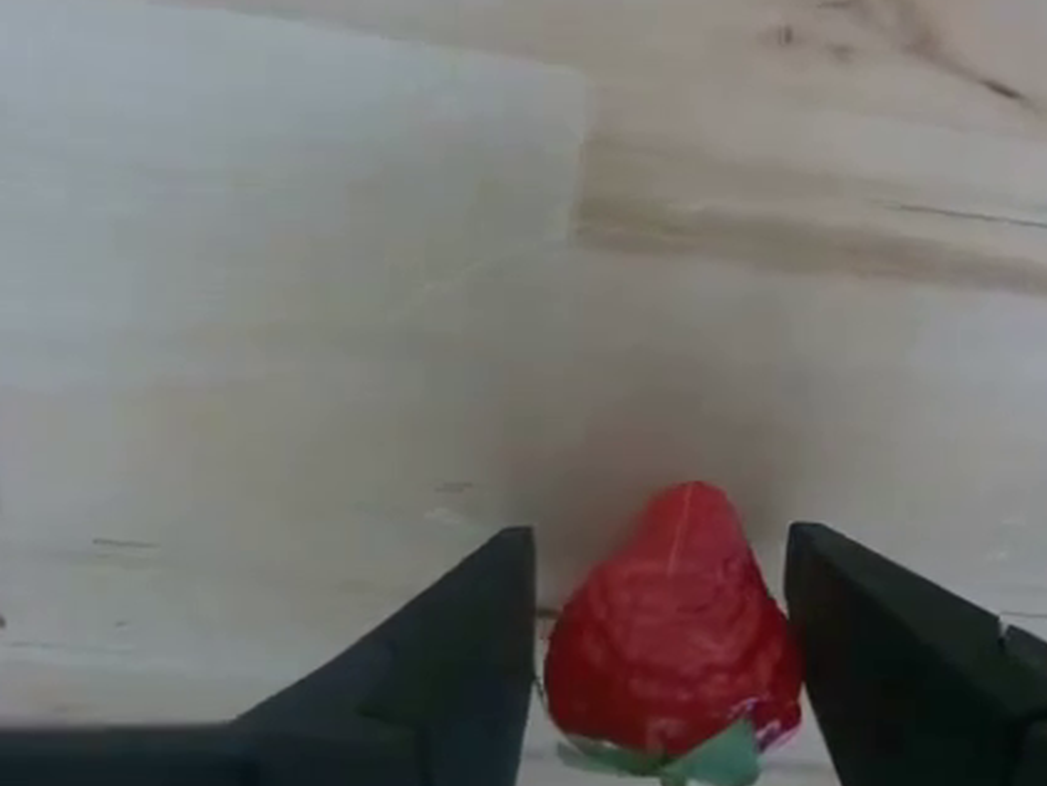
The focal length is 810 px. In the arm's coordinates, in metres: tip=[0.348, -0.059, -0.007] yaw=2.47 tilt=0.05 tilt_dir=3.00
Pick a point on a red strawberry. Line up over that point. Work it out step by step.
Red strawberry: at (673, 623)
Where the gripper would land: (664, 554)
Error right in the picture ~ -0.001 m
Error up in the picture ~ 0.000 m
Picture right, in the arm's axes = (cos(yaw), sin(yaw)) = (cos(2.47), sin(2.47)) = (-0.783, 0.622)
Picture up, in the arm's axes = (-sin(yaw), cos(yaw)) = (-0.622, -0.783)
Move = error right * picture right + error up * picture up = -0.001 * (-0.783, 0.622) + 0.000 * (-0.622, -0.783) = (0.001, -0.001) m
Target = tip + move = (0.348, -0.059) + (0.001, -0.001) = (0.349, -0.060) m
Distance to move = sqrt(0.001**2 + (-0.001)**2) = 0.001 m
Lined up before moving (within 0.02 m)? 0.001 < 0.02, so yes
